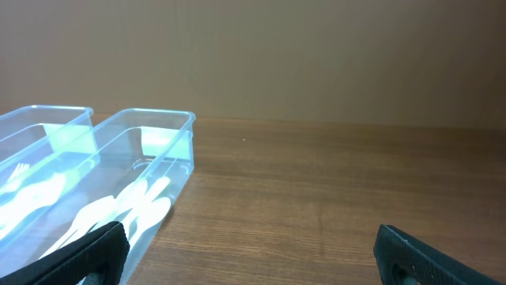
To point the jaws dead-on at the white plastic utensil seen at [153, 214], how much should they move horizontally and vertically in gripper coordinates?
left 134 mm, down 164 mm

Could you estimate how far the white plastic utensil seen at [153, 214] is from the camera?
approx. 349 mm

